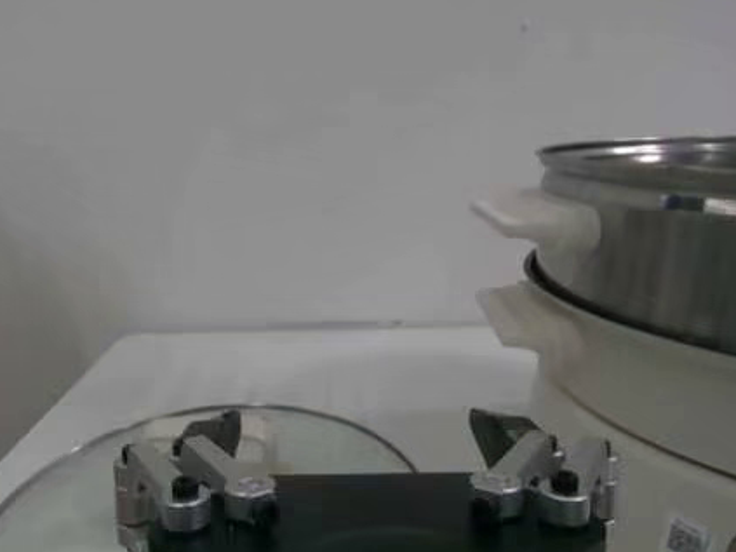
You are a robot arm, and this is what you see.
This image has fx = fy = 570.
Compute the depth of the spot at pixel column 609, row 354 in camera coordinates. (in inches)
10.8 in
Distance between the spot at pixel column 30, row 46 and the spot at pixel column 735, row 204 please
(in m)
0.650 m
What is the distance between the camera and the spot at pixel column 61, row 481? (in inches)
15.1 in
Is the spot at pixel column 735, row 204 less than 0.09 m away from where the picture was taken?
no
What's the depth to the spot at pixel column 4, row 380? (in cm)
68.8 cm
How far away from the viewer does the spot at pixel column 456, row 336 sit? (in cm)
64.7 cm
